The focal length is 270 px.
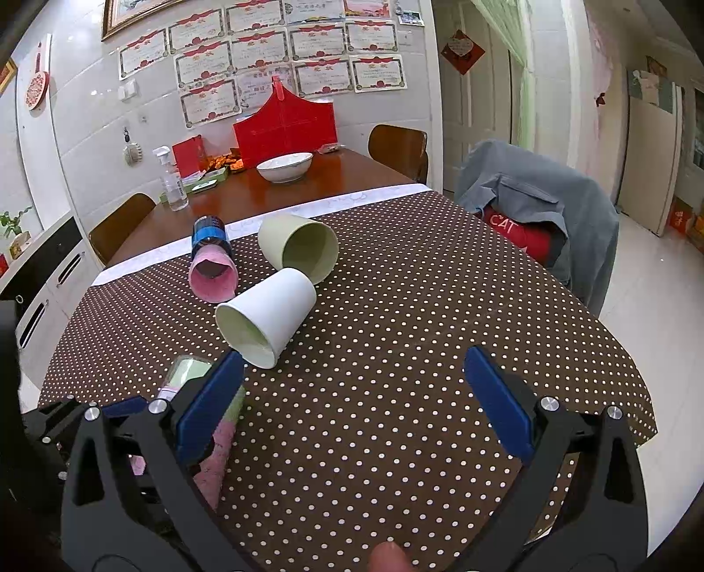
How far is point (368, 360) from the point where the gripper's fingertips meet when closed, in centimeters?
11.7

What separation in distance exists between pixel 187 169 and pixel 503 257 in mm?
1174

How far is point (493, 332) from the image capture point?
0.790 ft

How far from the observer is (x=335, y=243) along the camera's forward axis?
33.5cm

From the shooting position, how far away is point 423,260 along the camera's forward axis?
348 mm

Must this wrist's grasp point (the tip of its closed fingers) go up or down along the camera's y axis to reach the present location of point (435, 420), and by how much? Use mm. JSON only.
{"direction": "down", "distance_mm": 79}

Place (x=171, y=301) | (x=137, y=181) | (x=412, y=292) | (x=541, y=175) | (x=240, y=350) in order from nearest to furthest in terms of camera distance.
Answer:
(x=240, y=350) → (x=412, y=292) → (x=171, y=301) → (x=541, y=175) → (x=137, y=181)

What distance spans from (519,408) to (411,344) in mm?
184

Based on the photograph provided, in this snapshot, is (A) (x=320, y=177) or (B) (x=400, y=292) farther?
(A) (x=320, y=177)

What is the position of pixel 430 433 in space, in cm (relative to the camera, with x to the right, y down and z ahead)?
(5.9, 12.2, 17.4)

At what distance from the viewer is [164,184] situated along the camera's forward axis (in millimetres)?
675

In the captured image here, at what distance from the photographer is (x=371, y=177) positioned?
0.658 m

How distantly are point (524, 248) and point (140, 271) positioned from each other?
33.05 inches

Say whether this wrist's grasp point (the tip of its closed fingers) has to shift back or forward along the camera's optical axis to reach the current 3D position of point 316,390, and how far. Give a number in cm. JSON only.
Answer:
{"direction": "forward", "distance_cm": 8.8}

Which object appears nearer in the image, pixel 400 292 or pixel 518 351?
pixel 518 351

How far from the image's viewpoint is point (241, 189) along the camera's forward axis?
74.5 centimetres

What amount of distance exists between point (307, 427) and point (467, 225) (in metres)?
0.373

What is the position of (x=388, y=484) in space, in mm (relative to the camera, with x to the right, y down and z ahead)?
(24, 148, 146)

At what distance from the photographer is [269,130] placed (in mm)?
934

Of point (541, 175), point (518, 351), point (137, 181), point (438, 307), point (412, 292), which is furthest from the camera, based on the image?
point (137, 181)

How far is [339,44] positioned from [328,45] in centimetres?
5.6

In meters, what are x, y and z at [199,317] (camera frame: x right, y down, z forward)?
(-0.196, 0.058, 0.305)

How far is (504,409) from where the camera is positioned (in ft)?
0.236

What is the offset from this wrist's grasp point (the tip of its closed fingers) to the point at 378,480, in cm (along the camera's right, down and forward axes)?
(1.7, 11.0, 2.0)

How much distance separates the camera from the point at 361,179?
0.659 meters

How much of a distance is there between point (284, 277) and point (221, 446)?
16.6 cm

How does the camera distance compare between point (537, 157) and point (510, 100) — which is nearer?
point (537, 157)
